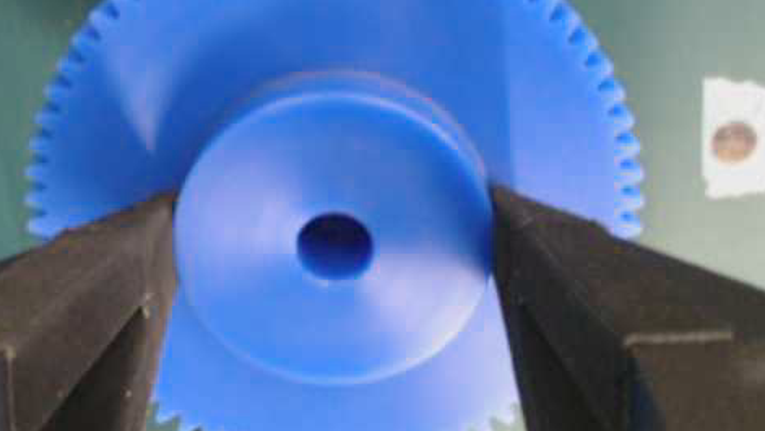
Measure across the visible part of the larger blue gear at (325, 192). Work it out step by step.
Real span ≈ 7.5 cm
Edges: (179, 295), (577, 17)
Span in pixels = sqrt((577 - 179)^2 + (295 - 17)^2) = 485 px
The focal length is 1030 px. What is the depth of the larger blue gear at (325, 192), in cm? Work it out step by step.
Depth = focal length * real span / span in pixels = 1030 * 7.5 / 485 = 15.9 cm
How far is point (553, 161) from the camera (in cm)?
16.6
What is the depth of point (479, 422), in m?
0.18
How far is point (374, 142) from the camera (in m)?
0.15
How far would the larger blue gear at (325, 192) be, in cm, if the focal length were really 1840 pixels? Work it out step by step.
Depth = focal length * real span / span in pixels = 1840 * 7.5 / 485 = 28.5 cm
